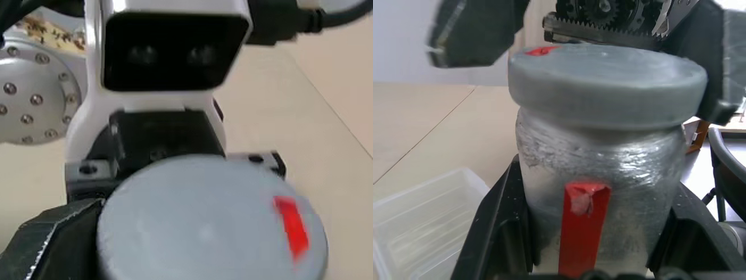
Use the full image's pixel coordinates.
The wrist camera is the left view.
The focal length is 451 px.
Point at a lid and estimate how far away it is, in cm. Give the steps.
Pixel: (206, 245)
Edges: (98, 241), (325, 262)
Apparent span = √((325 − 98)² + (262 − 241)²) = 228 px
Real span ≈ 4.6 cm
Depth = focal length × real span ÷ apparent span = 451 × 4.6 ÷ 228 = 9.1 cm
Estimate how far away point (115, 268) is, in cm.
8.5
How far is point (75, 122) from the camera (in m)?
0.173
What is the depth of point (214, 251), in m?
0.089
